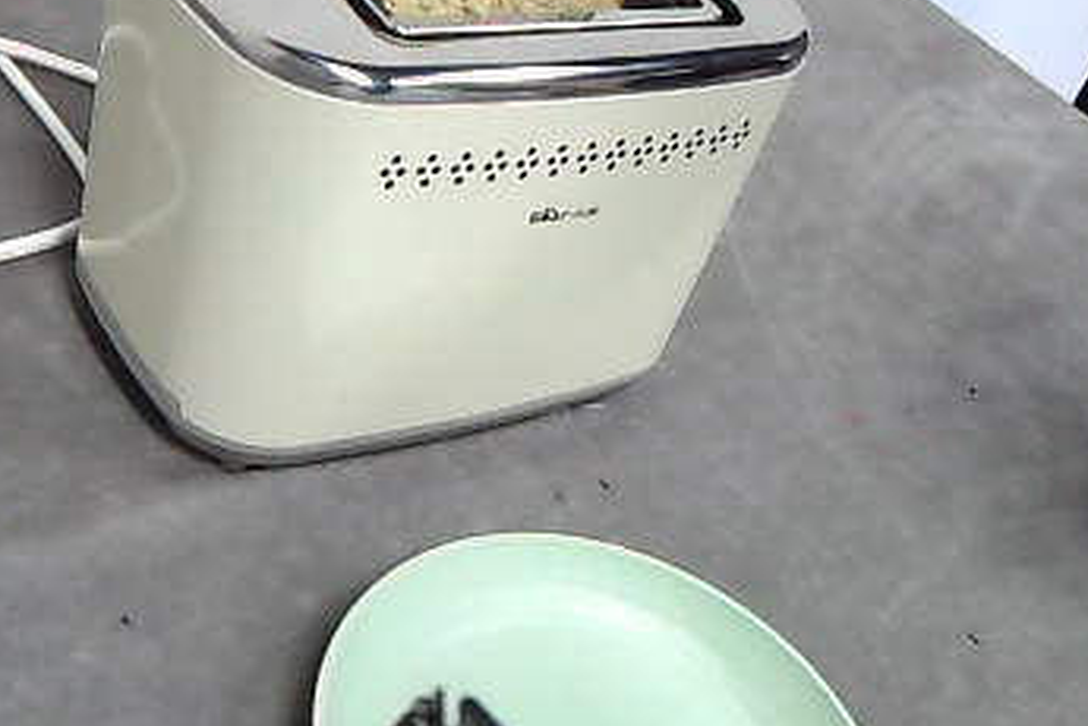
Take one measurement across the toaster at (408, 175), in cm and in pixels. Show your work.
Physical size: about 24.8 cm
Opposite edges: (89, 145), (730, 206)
Apparent size = sqrt((730 - 89)^2 + (206 - 145)^2) = 644 px
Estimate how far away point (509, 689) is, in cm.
50.0
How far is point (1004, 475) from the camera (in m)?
0.687
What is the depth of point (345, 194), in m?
0.457
